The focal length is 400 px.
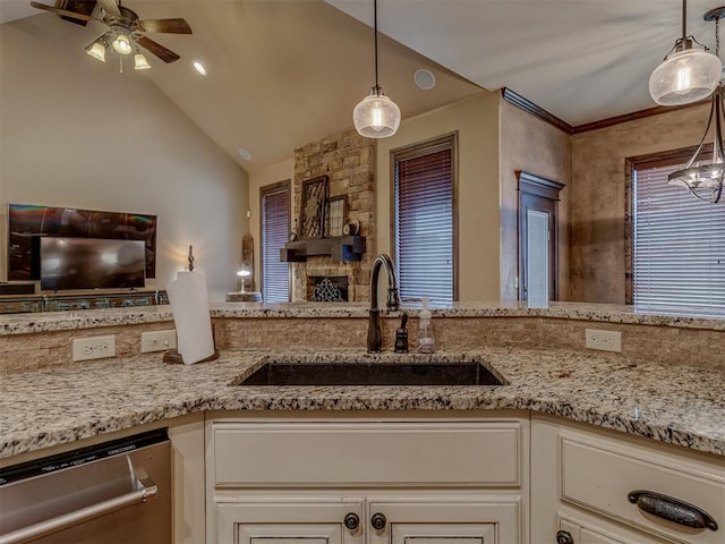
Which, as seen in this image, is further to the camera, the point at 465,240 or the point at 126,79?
the point at 126,79

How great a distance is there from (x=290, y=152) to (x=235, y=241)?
2043 mm

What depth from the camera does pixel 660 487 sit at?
852 mm

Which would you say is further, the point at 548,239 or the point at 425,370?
the point at 548,239

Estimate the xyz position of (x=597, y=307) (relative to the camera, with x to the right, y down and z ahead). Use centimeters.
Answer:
(98, 15, 168)

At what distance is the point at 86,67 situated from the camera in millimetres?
5535

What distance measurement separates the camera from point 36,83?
5117mm

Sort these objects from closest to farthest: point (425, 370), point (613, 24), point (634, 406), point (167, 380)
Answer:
point (634, 406) < point (167, 380) < point (425, 370) < point (613, 24)

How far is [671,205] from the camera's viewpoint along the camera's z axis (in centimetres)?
385

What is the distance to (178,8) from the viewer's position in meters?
4.43

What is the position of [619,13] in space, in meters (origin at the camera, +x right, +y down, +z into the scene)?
(1.59, -1.61, 2.52)

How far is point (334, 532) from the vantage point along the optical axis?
103cm

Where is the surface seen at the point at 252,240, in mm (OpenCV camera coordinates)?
(-1959, -553, 7180)

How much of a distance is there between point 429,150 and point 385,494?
11.9ft

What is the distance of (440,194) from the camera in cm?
406

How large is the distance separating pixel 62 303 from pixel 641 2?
6373 mm

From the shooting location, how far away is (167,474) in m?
0.98

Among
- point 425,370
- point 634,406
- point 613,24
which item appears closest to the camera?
point 634,406

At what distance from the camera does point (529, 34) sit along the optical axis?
9.10 ft

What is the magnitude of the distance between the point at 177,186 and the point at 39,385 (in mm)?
5890

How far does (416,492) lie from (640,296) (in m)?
4.04

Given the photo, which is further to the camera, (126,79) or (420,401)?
(126,79)

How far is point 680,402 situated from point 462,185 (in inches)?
122
